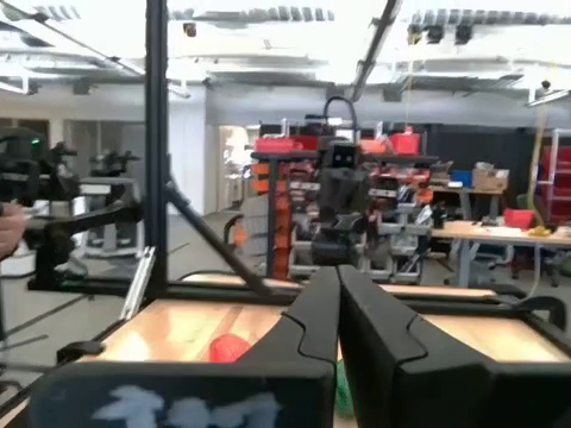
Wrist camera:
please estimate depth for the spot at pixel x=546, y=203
11.3 ft
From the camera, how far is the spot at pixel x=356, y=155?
2.1 ft
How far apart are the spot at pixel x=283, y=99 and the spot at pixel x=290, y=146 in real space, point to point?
7.6 ft
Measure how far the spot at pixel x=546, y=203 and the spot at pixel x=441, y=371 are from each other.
13.6 ft
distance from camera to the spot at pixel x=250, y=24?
12.8 ft
